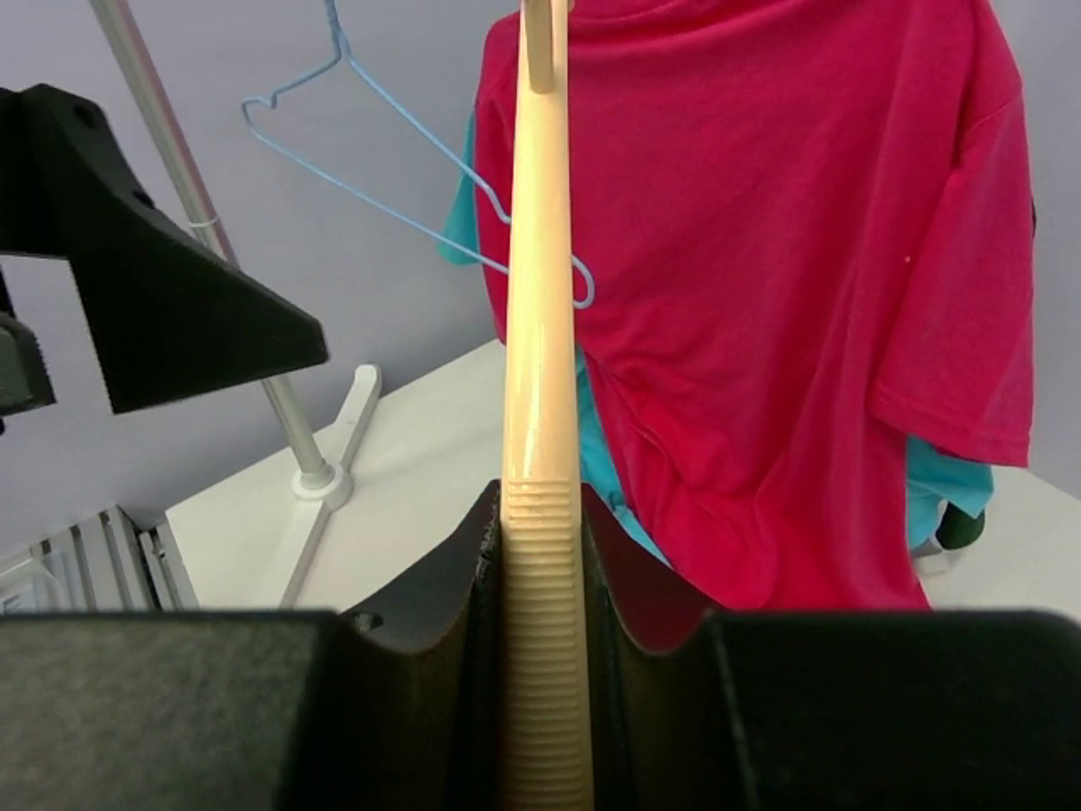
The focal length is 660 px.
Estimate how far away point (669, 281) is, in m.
0.491
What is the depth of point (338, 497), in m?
0.688
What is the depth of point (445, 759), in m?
0.060
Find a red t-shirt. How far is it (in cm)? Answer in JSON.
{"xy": [801, 193], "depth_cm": 37.9}
